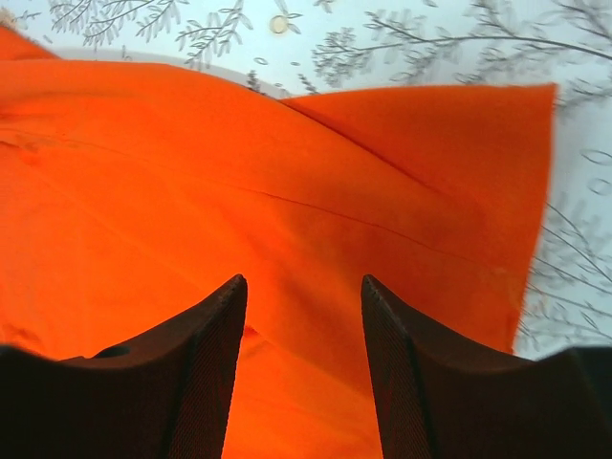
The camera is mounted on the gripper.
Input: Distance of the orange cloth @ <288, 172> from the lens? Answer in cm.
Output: 18.2 centimeters
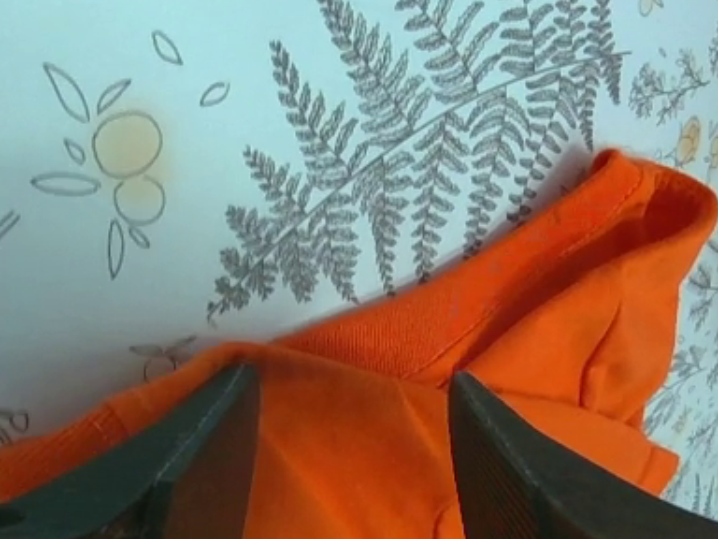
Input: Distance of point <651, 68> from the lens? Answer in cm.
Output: 24.5 centimeters
